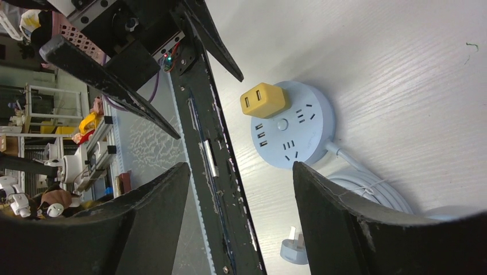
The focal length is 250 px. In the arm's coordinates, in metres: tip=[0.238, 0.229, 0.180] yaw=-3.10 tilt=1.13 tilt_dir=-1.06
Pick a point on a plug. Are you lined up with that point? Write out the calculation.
Plug: at (264, 101)
Spot straight below the gripper: (345, 158)
Error right in the picture ≈ -0.061 m
Error up in the picture ≈ 0.062 m
Picture right, in the arm's axes = (cos(yaw), sin(yaw)) = (cos(-3.10), sin(-3.10)) = (-0.999, -0.042)
Picture up, in the arm's axes = (-sin(yaw), cos(yaw)) = (0.042, -0.999)
Move = error right · picture right + error up · picture up = -0.061 · (-0.999, -0.042) + 0.062 · (0.042, -0.999) = (0.064, -0.059) m
Target = tip + move = (0.238, 0.229) + (0.064, -0.059) = (0.302, 0.170) m
Distance to move = √(0.064² + (-0.059)²) = 0.087 m
Lined up (within 0.02 m)? 0.087 ≥ 0.02, so no
